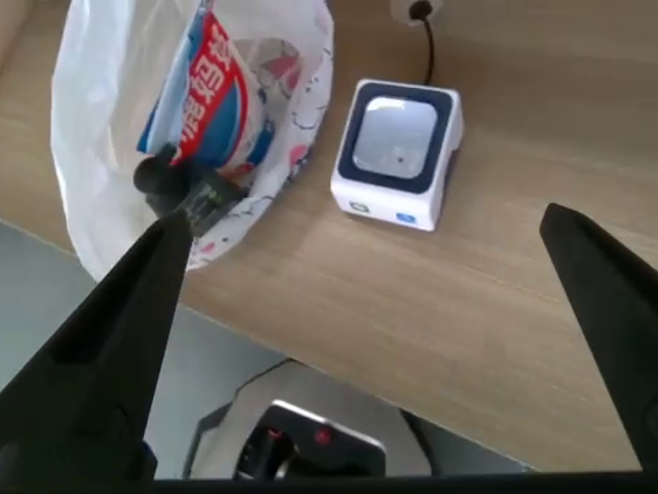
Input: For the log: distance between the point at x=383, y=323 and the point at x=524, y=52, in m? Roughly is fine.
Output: 0.28 m
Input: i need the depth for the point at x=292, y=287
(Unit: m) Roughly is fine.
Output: 0.41 m
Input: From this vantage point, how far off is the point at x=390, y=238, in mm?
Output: 399 mm
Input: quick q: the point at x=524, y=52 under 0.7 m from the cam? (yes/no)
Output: yes
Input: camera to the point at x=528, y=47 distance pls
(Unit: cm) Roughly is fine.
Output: 41 cm
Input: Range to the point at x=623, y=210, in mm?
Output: 349 mm
